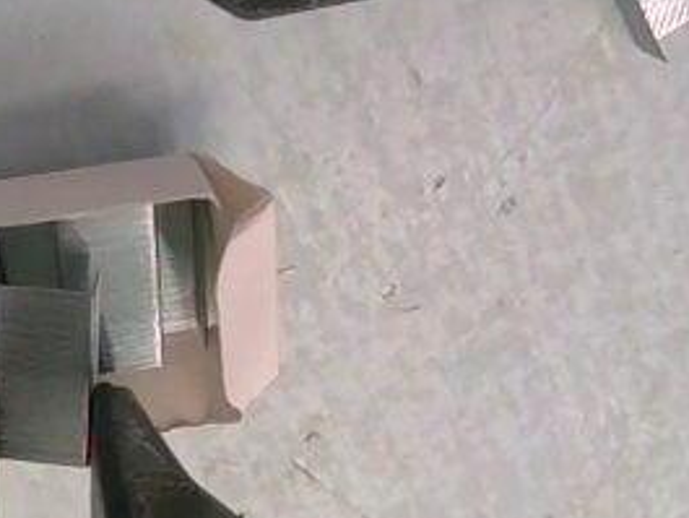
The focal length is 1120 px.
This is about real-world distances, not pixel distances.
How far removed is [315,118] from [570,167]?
3.6 centimetres

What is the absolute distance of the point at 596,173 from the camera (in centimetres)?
16.3

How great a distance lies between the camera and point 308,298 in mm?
159

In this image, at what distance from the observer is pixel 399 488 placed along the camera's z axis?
18.0cm

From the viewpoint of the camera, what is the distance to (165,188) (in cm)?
13.3

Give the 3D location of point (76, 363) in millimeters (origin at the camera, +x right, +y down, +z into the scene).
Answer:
(-32, 13, 133)

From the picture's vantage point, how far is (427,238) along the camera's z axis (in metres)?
0.160

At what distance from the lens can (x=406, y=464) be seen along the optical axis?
0.178 m

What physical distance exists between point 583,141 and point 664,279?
27 millimetres

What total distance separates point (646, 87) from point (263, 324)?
5.9cm

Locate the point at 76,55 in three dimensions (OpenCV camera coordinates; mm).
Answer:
(-32, -25, 133)

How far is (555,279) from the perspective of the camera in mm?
169

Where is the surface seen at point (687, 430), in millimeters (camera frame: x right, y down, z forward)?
(51, 27, 190)

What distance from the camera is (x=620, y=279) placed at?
173 millimetres

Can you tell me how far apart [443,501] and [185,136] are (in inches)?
2.98

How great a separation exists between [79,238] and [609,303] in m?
0.080

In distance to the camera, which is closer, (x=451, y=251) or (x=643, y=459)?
(x=451, y=251)

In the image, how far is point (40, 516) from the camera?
0.163 metres

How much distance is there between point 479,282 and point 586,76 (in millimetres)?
31
